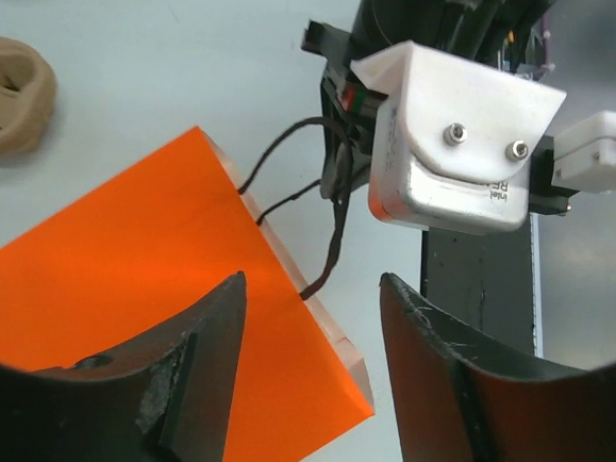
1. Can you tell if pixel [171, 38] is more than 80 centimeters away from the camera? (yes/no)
No
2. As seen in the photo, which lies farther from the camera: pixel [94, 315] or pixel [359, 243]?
I think pixel [359, 243].
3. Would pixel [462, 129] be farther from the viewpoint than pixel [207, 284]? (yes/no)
No
